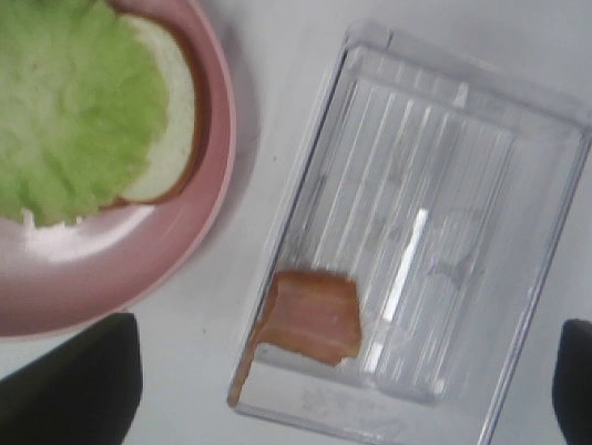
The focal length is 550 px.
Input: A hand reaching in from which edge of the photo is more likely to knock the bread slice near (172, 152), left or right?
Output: Left
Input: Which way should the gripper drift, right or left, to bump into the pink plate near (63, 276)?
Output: Left
